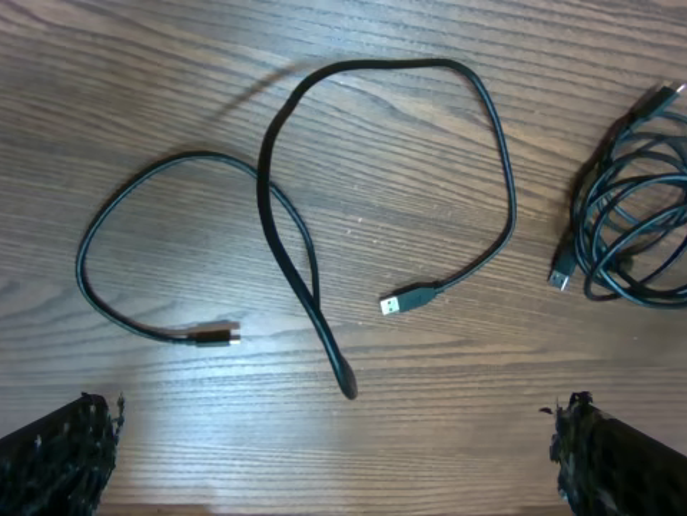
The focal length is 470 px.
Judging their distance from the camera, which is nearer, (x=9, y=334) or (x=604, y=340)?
(x=9, y=334)

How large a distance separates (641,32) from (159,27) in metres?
0.30

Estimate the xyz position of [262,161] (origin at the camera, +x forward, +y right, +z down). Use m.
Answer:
(0.284, -0.049, -0.059)

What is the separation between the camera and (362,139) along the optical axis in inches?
11.55

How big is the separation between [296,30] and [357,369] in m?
0.24

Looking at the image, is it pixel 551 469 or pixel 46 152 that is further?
pixel 551 469

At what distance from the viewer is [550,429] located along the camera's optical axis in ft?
1.43

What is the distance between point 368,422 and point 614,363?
232 mm

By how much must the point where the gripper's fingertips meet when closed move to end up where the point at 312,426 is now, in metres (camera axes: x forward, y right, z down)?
(0.279, -0.024, 0.102)

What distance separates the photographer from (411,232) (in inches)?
12.82

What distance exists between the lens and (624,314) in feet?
1.31

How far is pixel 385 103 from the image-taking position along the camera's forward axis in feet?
0.94

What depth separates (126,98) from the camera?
0.26 m

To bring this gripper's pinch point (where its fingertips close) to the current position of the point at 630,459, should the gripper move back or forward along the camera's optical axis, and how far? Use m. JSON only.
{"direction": "back", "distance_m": 0.021}

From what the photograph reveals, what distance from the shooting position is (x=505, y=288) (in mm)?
362

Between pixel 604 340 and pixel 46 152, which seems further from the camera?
pixel 604 340

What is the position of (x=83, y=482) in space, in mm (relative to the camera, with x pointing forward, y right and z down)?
(86, -48, 42)

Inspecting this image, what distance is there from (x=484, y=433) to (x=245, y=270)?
267 millimetres

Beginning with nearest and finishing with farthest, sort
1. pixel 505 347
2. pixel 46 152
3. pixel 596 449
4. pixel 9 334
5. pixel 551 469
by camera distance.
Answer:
pixel 596 449 < pixel 46 152 < pixel 9 334 < pixel 505 347 < pixel 551 469

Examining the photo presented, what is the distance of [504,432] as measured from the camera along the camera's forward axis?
42.4cm

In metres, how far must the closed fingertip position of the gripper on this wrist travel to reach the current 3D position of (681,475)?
0.06

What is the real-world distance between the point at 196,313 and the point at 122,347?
55 mm

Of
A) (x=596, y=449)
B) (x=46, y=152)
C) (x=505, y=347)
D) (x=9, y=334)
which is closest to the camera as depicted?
(x=596, y=449)

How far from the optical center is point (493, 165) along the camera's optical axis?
0.32 m

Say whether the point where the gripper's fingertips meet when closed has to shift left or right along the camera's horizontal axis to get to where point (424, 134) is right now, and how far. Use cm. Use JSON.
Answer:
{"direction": "right", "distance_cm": 5.3}

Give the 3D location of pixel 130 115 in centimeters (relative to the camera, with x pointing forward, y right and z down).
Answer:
(26.0, -12.0, -8.0)

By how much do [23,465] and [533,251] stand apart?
13.59 inches
